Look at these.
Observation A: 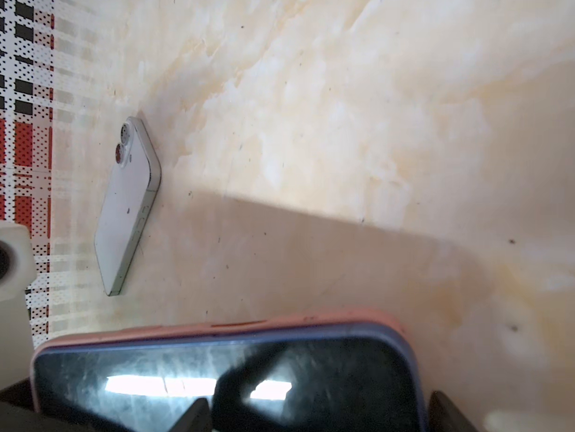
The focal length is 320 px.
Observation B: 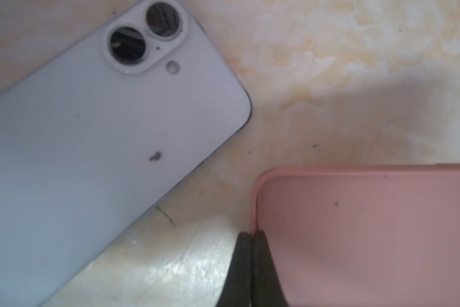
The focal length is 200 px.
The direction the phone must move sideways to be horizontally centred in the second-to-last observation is right.
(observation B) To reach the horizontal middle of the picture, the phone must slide right.
